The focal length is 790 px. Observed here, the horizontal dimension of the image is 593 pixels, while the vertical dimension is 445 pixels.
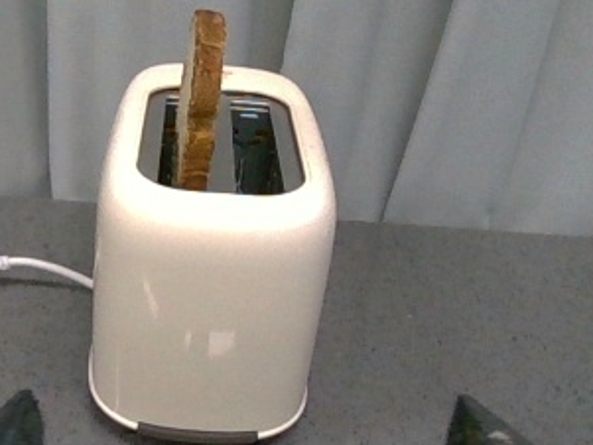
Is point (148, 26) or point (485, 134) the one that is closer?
point (148, 26)

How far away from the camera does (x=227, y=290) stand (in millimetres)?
409

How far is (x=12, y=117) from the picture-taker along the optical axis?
0.681 m

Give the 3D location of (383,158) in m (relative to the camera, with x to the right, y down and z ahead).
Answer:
(0.075, -0.056, 0.732)

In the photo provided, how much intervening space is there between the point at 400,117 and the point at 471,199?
4.01 inches

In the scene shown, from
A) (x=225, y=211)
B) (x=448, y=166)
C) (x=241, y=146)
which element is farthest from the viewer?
(x=448, y=166)

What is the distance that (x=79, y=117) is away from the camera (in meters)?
0.682

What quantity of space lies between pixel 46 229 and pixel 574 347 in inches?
17.05

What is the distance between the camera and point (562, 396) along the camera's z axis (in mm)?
567

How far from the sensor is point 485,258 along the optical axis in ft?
2.362

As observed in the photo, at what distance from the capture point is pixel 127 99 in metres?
0.503

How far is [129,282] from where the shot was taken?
409mm

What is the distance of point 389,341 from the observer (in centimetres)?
59.4

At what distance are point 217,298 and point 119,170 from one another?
3.42 inches

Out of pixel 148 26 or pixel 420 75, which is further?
pixel 420 75

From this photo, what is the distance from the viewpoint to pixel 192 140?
1.309ft

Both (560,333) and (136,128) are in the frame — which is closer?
(136,128)

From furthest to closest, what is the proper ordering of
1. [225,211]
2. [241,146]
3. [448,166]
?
[448,166]
[241,146]
[225,211]

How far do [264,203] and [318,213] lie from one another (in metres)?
0.030

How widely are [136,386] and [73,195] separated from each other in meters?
0.326

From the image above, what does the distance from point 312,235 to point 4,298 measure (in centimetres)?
28.1

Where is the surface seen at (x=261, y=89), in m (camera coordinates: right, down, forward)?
(-0.025, -0.088, 0.534)

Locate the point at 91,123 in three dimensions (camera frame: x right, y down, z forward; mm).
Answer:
(-181, -89, 685)
